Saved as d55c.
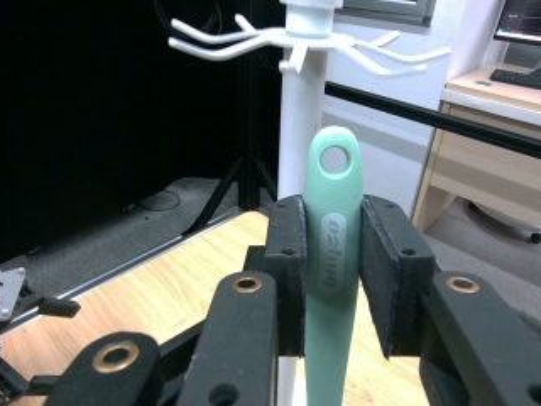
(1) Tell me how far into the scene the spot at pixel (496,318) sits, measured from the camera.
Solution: 5.7cm.
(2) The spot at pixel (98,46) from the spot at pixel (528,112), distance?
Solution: 143.5cm.
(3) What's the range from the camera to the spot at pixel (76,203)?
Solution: 148.4cm.
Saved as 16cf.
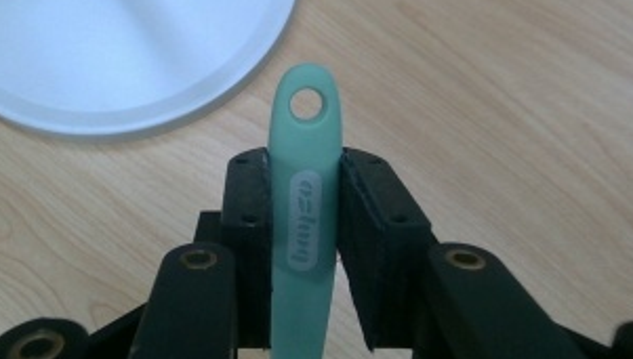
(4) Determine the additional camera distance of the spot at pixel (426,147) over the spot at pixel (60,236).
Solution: 3.4cm.
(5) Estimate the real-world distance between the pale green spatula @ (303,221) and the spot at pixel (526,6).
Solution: 22.9cm.
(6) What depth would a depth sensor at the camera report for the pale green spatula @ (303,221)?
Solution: 10.5cm.
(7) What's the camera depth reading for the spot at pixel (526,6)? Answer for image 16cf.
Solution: 26.8cm.
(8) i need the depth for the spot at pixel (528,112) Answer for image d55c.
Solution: 109.7cm.
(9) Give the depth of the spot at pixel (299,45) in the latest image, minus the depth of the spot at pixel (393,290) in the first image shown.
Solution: 17.1cm.
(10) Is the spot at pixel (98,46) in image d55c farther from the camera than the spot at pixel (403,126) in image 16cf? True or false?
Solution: True.
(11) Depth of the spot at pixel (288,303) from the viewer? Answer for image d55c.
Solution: 7.8cm.
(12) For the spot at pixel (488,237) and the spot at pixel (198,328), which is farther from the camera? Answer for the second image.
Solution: The spot at pixel (488,237).
